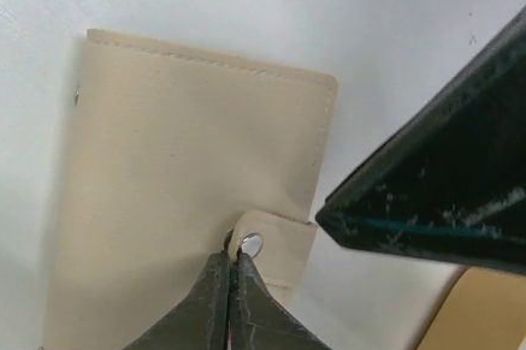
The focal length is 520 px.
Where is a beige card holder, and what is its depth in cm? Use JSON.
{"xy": [200, 124], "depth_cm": 14.3}
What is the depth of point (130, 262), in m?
0.147
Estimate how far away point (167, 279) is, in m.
0.153
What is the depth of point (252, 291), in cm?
11.0
